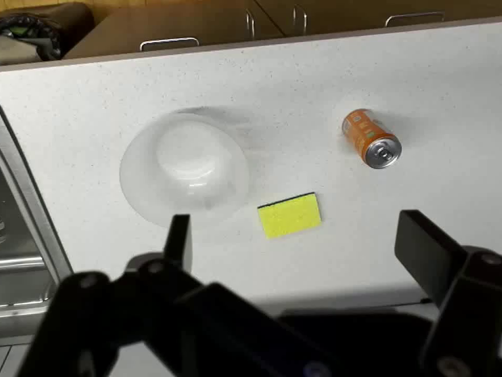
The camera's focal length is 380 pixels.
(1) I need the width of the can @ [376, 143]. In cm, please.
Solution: Roughly 5 centimetres.
